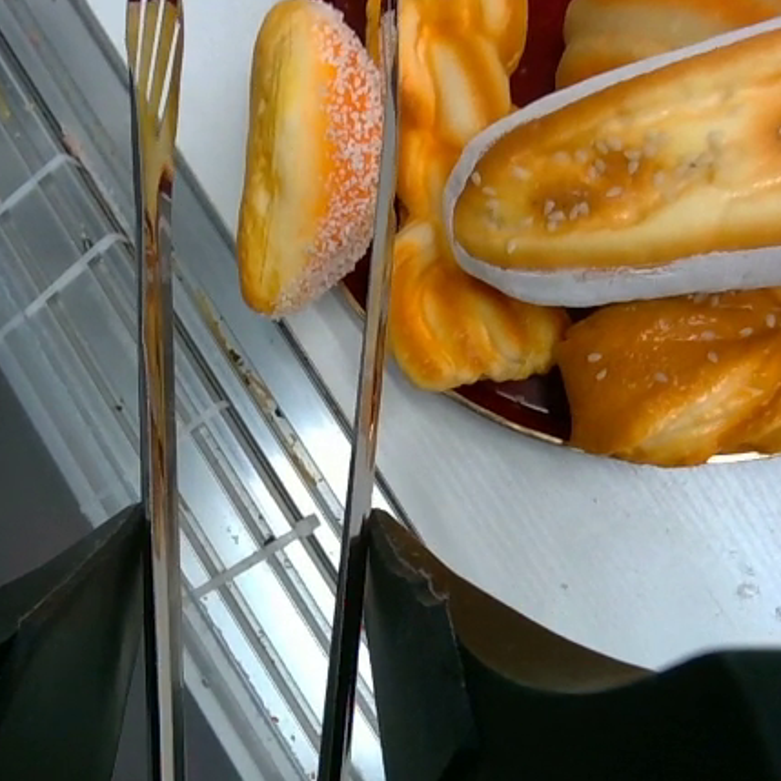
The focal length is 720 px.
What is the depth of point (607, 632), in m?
0.29
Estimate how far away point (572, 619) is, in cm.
29.9
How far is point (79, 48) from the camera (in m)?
0.35
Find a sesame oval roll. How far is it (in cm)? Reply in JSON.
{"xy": [696, 168], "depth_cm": 19.8}
